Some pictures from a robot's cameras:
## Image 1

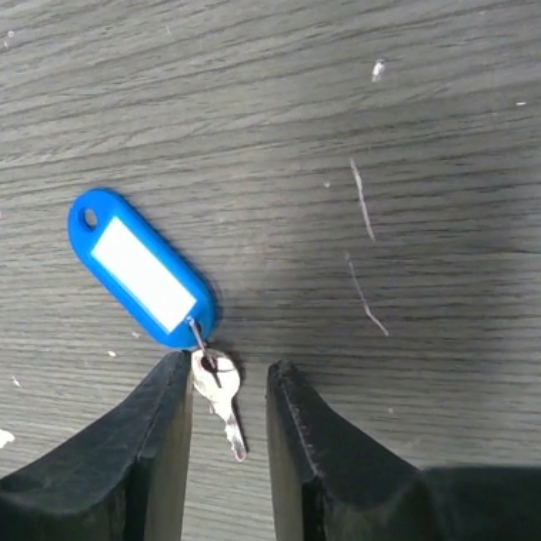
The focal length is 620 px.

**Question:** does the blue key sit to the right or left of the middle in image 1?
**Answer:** left

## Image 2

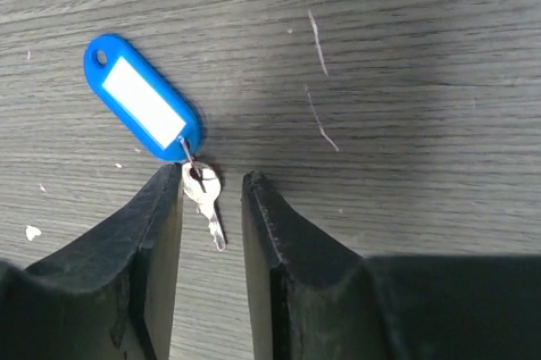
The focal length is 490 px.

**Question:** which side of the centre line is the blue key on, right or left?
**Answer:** left

